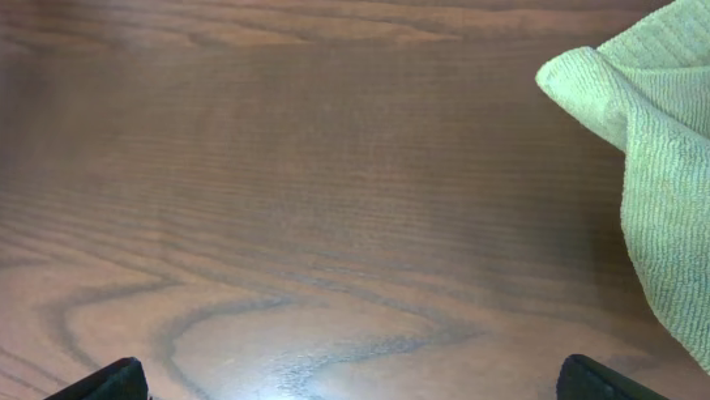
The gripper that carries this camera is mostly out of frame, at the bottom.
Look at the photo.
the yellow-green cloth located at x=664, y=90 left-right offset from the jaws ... 16.6 cm to the right
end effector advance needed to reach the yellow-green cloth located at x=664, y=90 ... 16.1 cm
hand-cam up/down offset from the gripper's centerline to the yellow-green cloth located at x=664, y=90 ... 4.8 cm up
